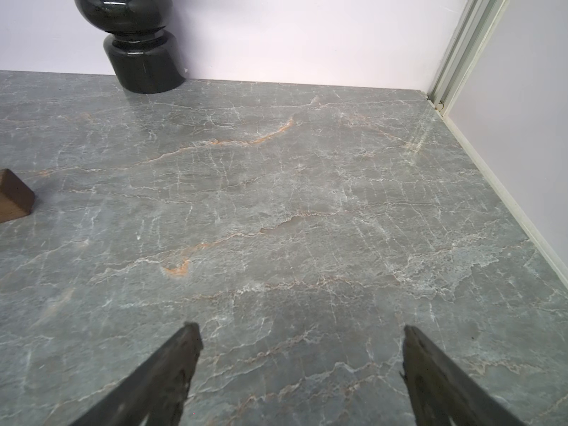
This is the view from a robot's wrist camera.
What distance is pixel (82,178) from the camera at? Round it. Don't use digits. Twenty-five centimetres
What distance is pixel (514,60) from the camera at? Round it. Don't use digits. Twenty-nine centimetres
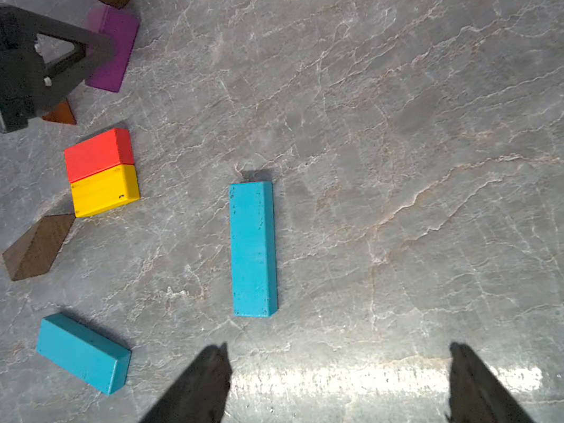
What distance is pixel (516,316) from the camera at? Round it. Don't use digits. Twenty-one centimetres
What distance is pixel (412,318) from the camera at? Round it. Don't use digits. Twenty-four centimetres
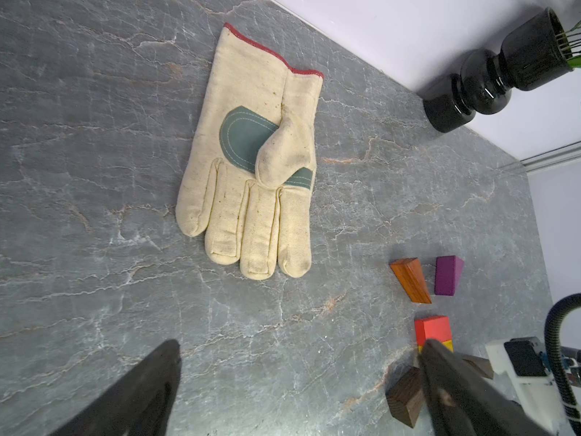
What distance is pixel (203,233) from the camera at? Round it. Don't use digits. Twenty-three centimetres
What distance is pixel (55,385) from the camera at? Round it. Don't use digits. Seventeen centimetres
